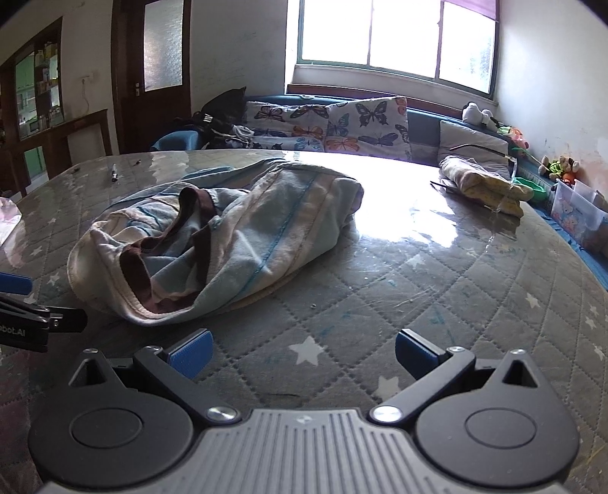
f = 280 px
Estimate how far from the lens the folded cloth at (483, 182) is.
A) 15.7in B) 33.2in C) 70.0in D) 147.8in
A
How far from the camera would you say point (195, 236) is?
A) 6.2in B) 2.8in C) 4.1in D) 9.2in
D
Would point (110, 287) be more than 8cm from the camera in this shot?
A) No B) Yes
B
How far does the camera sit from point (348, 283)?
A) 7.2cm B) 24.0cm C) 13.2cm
B
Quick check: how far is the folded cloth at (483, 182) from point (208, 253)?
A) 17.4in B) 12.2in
A
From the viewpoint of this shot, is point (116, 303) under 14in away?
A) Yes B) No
A
